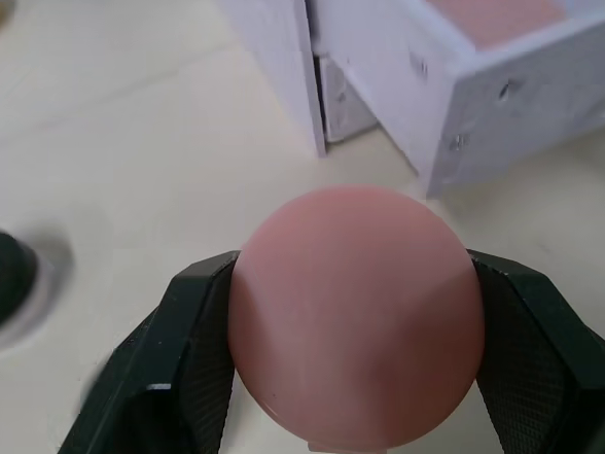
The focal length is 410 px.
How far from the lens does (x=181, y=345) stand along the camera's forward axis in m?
0.062

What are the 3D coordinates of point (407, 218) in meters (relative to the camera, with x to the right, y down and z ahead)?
(0.023, -0.002, 0.088)

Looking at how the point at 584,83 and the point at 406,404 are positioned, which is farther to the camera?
the point at 584,83

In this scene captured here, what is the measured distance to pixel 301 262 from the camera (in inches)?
3.31

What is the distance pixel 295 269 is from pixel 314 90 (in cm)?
12.7

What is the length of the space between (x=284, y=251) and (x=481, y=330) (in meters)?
0.044

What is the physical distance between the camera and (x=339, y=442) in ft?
0.249

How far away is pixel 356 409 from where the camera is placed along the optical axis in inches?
2.99

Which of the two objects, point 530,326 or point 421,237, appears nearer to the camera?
point 530,326

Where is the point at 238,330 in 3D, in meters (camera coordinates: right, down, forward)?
(-0.013, 0.021, 0.084)

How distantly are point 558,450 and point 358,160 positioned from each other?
0.601 ft

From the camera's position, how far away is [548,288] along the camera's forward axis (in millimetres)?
70

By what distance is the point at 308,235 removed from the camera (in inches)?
3.41

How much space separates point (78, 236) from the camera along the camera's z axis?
22.4cm

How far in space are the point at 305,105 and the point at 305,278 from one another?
13.9 cm

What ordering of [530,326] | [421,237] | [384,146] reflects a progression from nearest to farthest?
[530,326] → [421,237] → [384,146]

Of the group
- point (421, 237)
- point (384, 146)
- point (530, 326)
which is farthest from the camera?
point (384, 146)

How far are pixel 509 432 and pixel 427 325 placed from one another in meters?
0.024

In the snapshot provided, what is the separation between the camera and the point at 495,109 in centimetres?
10.1

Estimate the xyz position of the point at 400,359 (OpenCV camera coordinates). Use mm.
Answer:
(19, 25, 77)

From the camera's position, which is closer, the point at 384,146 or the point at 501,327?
the point at 501,327

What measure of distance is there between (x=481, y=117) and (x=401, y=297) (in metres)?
0.053

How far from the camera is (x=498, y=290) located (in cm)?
7.7
